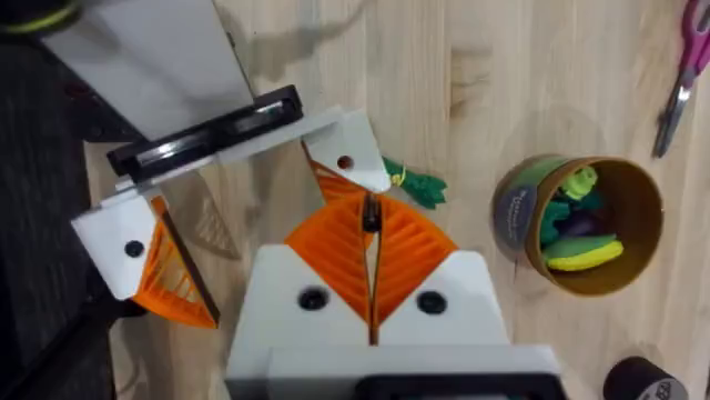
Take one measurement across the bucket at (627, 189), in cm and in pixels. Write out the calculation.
Actual size ≈ 13.5 cm
Edges: (576, 293), (579, 158)
Size in pixels = √((579 − 576)² + (293 − 158)²) = 135 px
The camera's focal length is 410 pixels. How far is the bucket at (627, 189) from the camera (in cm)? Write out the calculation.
Distance = focal length × actual size / size in pixels = 410 × 13.5 / 135 = 41.0 cm
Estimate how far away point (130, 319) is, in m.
0.410
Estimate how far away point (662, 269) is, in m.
0.534
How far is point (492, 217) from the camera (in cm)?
47.0
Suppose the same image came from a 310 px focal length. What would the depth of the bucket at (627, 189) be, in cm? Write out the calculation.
Distance = focal length × actual size / size in pixels = 310 × 13.5 / 135 = 31.0 cm
